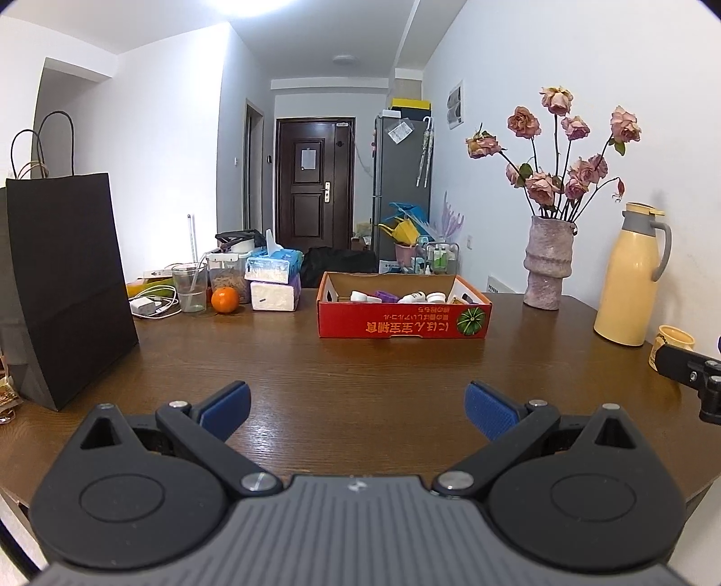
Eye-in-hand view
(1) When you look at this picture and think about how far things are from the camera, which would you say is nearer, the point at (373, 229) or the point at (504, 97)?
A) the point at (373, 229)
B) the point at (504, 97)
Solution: B) the point at (504, 97)
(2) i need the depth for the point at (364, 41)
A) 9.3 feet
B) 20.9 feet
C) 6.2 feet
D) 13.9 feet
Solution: A) 9.3 feet
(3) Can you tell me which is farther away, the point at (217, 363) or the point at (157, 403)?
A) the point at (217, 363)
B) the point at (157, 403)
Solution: A) the point at (217, 363)
